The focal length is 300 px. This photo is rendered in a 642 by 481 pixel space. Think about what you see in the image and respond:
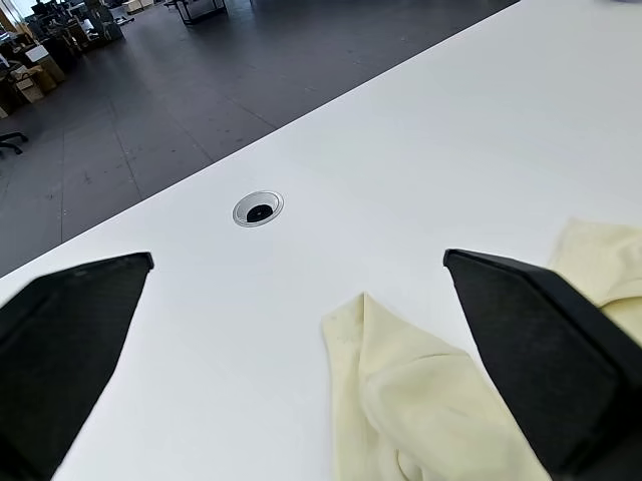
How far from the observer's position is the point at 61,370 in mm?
61

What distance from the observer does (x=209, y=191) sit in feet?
1.414

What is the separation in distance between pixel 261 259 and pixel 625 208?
0.327 metres

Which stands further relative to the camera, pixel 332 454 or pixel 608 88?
pixel 608 88

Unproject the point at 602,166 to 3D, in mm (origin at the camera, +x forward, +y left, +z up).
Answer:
(292, -272, 84)

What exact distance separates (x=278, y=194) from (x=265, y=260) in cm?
11.2

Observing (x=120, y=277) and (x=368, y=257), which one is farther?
(x=368, y=257)

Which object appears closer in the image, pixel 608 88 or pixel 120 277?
pixel 120 277

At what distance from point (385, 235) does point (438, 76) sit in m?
0.366

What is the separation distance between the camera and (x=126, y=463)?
211mm

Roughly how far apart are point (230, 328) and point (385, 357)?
0.445 feet

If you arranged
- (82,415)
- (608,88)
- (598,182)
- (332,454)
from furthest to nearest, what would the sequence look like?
1. (608,88)
2. (598,182)
3. (332,454)
4. (82,415)

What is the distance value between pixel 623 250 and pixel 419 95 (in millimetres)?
356

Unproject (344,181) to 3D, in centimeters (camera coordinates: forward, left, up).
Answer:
(37.7, -2.9, 9.0)

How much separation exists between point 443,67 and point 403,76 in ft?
0.220

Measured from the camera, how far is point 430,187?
0.331m

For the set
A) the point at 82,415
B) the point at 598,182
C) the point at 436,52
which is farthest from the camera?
the point at 436,52

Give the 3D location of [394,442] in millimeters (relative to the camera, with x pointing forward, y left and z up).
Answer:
(182, -44, -113)

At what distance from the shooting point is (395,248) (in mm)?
284

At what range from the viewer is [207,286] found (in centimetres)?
30.9

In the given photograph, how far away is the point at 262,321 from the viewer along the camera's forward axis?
0.863 feet

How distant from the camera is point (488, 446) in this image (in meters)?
0.170

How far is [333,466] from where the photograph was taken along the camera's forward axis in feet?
0.593
